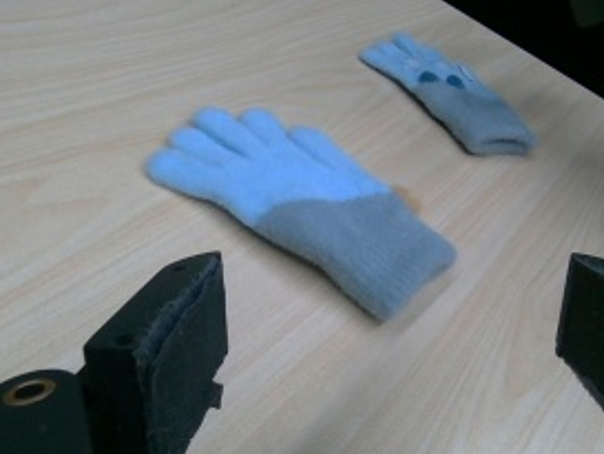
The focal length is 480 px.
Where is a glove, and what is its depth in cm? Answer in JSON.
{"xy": [275, 173], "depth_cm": 21.1}
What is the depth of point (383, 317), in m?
0.181
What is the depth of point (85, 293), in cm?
15.9
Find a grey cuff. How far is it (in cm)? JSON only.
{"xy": [359, 235], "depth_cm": 19.4}
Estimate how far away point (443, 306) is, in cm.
20.6
